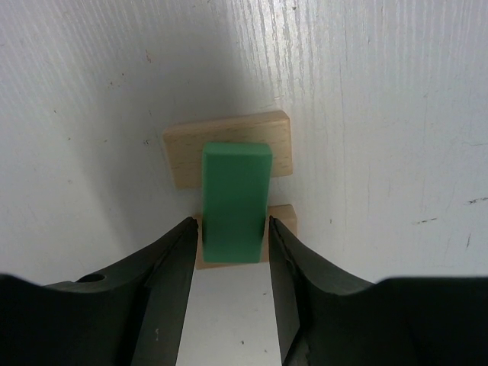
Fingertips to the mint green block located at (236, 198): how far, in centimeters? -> 1.6
